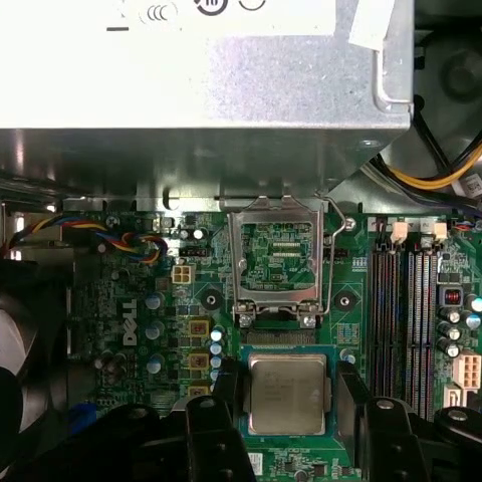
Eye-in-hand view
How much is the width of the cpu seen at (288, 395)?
Approx. 30 mm.
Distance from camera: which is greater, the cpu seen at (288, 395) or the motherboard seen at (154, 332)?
The motherboard.
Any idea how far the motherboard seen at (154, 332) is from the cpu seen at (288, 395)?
Approx. 97 mm.
